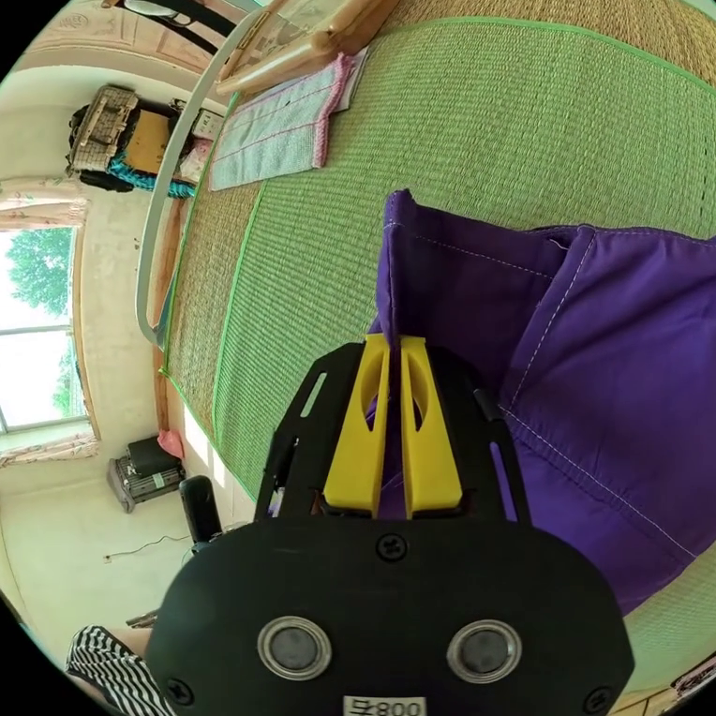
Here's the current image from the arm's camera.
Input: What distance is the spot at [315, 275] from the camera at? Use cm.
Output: 30.4 centimetres
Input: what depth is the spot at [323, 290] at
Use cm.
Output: 29.7 centimetres
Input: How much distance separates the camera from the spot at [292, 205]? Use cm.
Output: 31.9 centimetres
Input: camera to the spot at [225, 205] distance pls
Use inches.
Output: 17.4 inches
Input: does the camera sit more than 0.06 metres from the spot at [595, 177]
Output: yes
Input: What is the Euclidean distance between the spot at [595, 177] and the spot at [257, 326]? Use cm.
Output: 43.8 centimetres
